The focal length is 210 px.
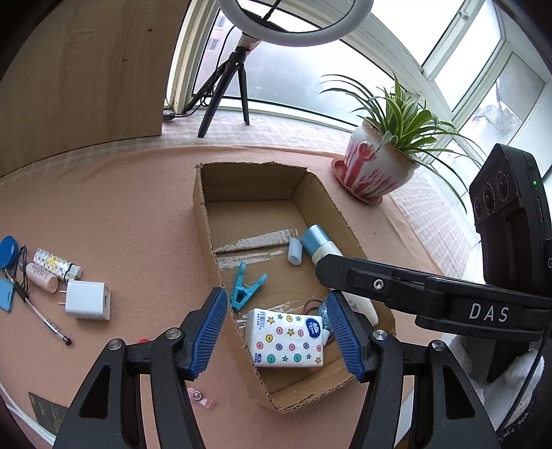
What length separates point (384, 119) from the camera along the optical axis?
337 millimetres

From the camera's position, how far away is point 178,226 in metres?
0.237

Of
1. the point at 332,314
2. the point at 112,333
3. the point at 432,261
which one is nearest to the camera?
the point at 332,314

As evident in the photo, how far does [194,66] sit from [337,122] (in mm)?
569

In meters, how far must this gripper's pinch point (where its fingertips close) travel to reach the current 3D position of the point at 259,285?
0.095

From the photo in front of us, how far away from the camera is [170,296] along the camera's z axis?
190 mm

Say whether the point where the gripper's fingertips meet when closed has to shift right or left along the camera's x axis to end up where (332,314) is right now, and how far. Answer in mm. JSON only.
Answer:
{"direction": "right", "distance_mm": 28}

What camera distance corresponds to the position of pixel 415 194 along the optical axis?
0.675 meters

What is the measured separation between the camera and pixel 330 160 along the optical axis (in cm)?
49.4

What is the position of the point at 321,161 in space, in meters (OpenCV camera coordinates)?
(0.104, -0.173, 0.470)

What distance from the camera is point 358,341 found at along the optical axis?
0.231 ft

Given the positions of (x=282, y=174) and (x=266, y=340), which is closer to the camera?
(x=266, y=340)

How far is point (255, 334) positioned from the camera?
0.168 metres

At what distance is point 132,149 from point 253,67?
37.2 centimetres

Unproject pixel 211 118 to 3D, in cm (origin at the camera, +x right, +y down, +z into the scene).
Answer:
(-12.5, -22.3, 34.6)

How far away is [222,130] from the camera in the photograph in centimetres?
40.1

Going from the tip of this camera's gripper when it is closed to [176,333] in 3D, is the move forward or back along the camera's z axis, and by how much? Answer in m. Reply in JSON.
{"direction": "back", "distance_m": 0.059}

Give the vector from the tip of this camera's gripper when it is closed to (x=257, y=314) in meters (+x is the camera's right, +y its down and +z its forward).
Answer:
(-0.017, 0.035, 0.049)

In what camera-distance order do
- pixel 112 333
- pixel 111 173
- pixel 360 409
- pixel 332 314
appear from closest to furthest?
1. pixel 332 314
2. pixel 112 333
3. pixel 360 409
4. pixel 111 173

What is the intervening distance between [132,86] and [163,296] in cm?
33.2

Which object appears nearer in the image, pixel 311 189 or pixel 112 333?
pixel 112 333

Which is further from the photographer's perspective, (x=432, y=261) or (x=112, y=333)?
(x=432, y=261)

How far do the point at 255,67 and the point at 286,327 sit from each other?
1.894 feet

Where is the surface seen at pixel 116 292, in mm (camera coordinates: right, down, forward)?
(-163, 57, 165)

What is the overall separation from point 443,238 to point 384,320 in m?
0.600

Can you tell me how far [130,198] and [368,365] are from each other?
0.974 ft

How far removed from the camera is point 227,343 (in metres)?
0.187
